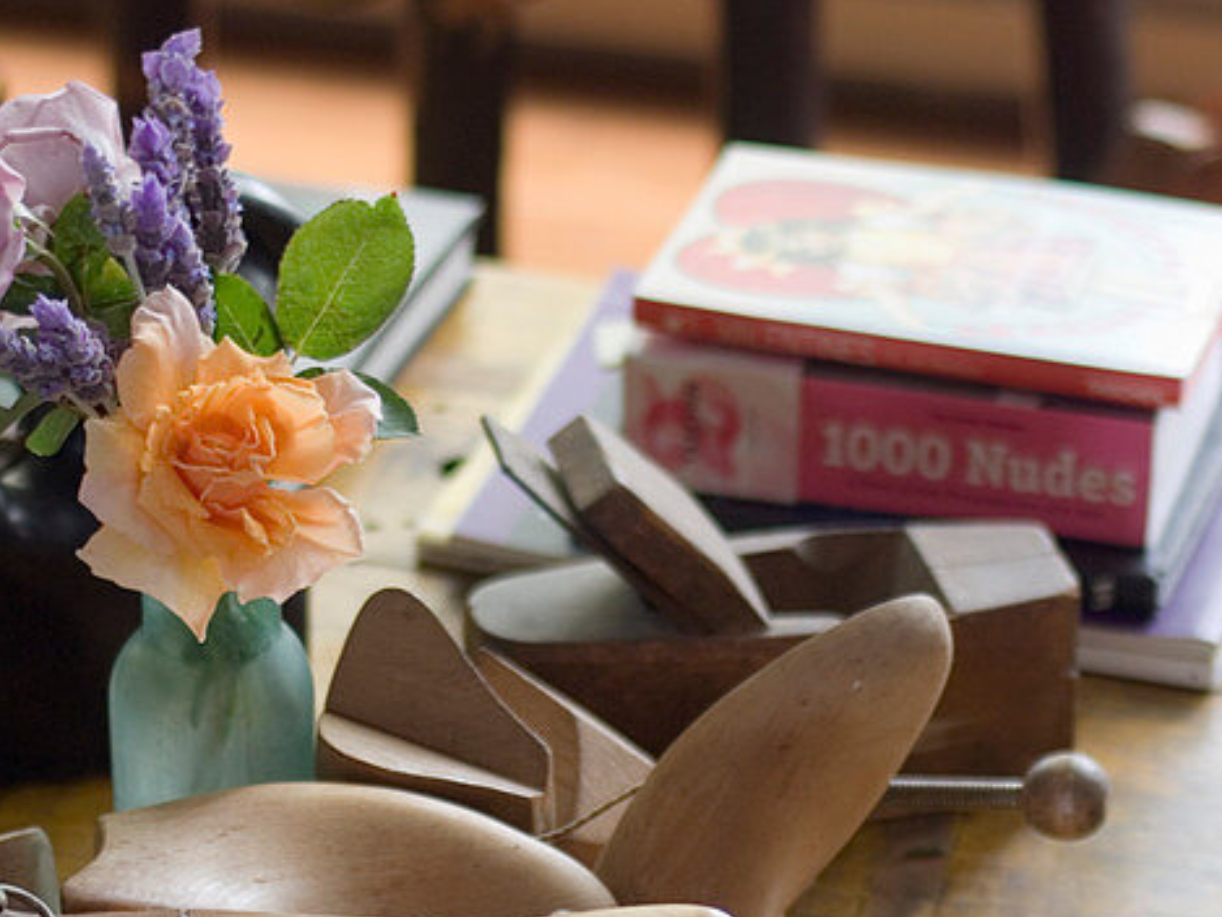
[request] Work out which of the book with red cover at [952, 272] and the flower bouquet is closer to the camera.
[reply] The nearer to the camera, of the book with red cover at [952, 272] and the flower bouquet, is the flower bouquet.
